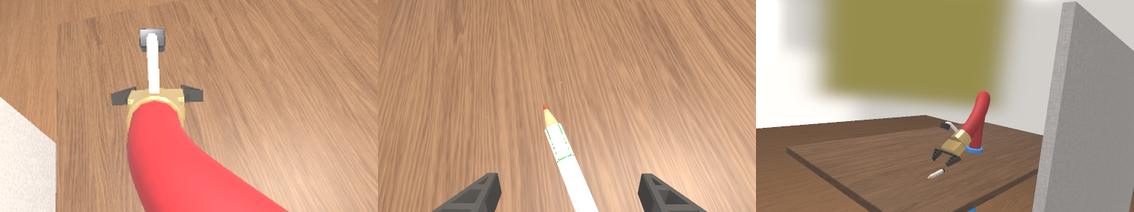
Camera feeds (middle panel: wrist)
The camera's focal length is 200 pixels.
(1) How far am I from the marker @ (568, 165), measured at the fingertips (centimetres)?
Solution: 4.2 centimetres
